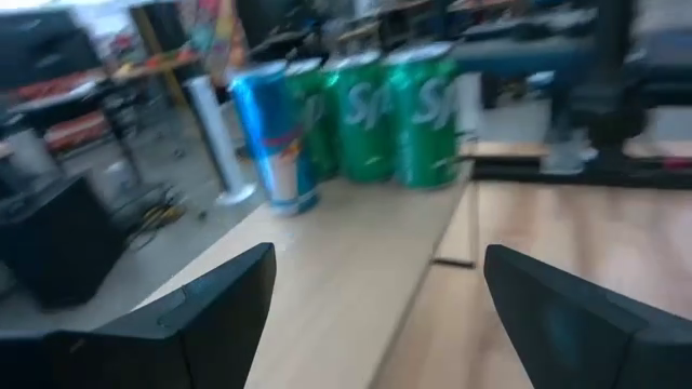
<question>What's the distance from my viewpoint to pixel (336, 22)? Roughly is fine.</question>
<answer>Roughly 4722 millimetres</answer>
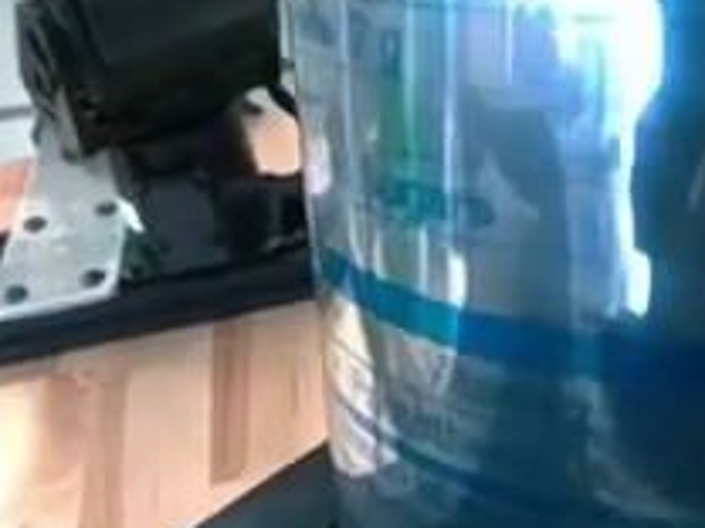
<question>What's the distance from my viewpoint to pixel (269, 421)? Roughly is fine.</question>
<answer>Roughly 412 millimetres</answer>
